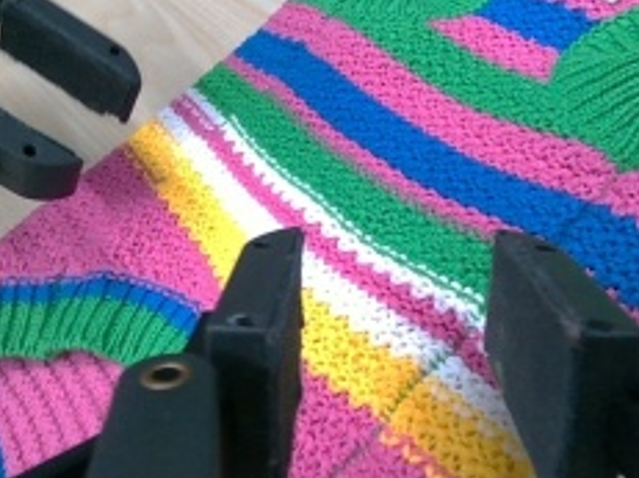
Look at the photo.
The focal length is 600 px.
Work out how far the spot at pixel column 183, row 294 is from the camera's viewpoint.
Along the camera's viewing axis, the spot at pixel column 183, row 294 is 16.3 centimeters out.

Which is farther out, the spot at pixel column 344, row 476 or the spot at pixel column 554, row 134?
Of the spot at pixel column 344, row 476 and the spot at pixel column 554, row 134, the one sitting further away is the spot at pixel column 554, row 134.

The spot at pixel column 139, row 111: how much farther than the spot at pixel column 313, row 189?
With the spot at pixel column 313, row 189 set to zero depth, the spot at pixel column 139, row 111 sits at 6.5 centimeters.

